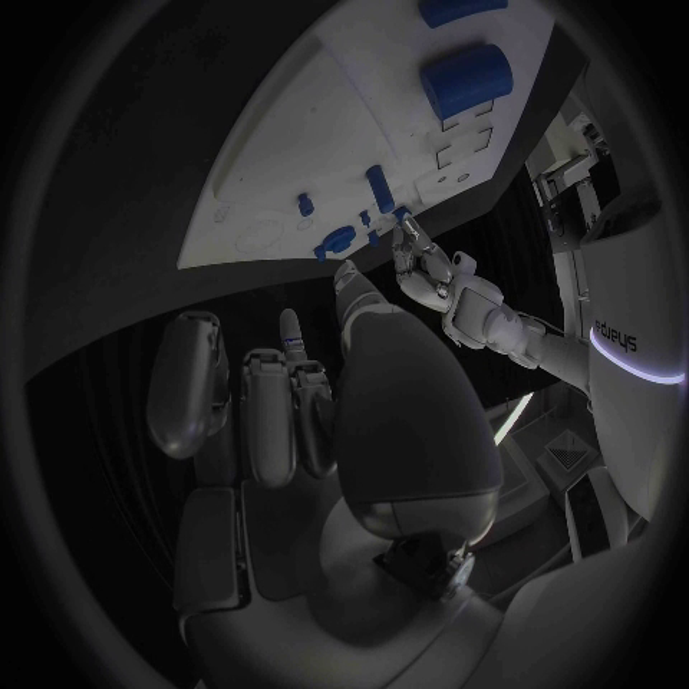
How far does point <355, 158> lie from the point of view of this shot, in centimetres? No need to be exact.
14 cm

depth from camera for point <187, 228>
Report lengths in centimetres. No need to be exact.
14 cm

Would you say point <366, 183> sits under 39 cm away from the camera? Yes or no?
Yes

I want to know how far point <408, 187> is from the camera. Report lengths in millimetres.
236 mm

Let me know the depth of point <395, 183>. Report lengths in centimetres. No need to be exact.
22 cm

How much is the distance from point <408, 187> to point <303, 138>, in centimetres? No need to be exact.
20 cm

